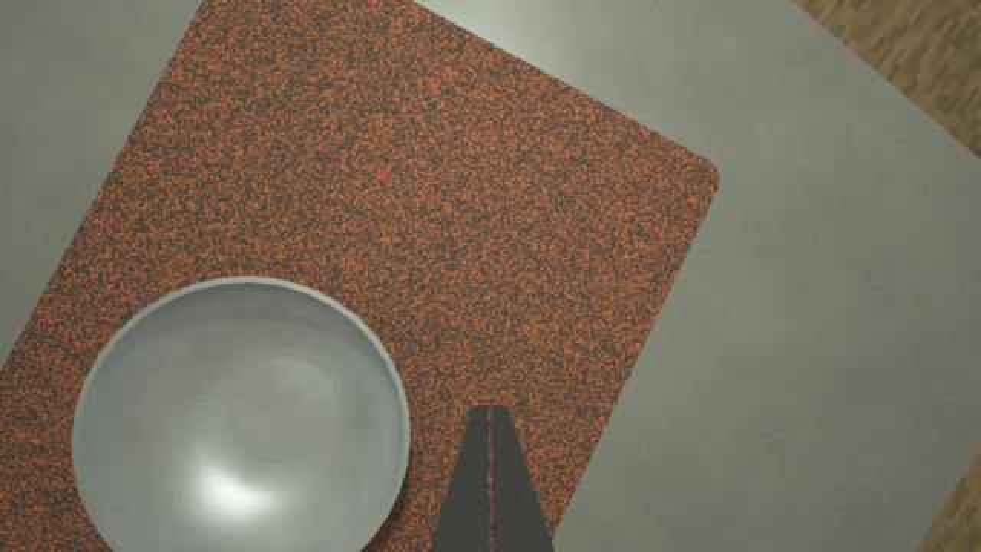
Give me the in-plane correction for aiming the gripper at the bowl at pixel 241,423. left 140 mm; down 117 mm
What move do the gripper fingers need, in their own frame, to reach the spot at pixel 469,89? left 10 mm; up 42 mm; forward 216 mm
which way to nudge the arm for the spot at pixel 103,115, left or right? left
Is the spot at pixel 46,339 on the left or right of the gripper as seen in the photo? left
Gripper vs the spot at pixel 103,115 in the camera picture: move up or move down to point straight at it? up
